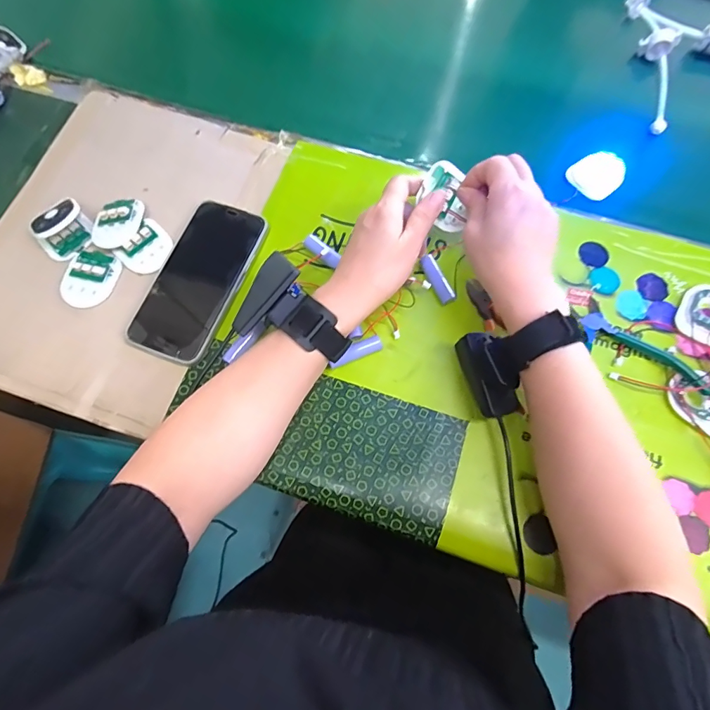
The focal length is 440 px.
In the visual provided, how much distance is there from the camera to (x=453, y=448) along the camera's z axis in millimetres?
368

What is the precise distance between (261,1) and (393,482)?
1.009 metres

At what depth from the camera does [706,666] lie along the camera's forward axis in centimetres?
22.1

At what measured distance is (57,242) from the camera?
42.8cm

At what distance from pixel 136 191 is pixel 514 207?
373 mm

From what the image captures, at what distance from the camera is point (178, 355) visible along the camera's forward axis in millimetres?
388

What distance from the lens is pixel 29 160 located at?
471 mm

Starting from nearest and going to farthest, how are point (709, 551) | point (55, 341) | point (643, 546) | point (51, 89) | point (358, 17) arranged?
point (643, 546)
point (709, 551)
point (55, 341)
point (51, 89)
point (358, 17)

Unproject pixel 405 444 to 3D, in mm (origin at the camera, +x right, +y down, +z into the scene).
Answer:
(43, 76, 369)

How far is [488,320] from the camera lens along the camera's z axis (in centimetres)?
39.8

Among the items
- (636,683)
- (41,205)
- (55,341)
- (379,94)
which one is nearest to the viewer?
(636,683)

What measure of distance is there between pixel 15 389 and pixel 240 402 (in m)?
0.223

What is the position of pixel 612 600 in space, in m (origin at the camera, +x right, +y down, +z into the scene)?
(0.151, 0.144, 0.256)

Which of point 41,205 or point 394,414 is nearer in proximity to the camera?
point 394,414

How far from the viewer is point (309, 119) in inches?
42.99

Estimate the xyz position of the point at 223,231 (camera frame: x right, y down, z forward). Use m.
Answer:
(-0.128, -0.120, 0.427)

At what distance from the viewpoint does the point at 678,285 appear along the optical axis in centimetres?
41.4

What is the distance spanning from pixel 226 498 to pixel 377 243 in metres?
0.225

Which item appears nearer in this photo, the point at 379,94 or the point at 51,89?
the point at 51,89

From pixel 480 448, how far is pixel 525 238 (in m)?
0.172

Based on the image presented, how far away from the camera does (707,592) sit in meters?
0.330

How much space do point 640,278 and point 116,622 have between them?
493mm

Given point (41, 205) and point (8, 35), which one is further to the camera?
point (8, 35)
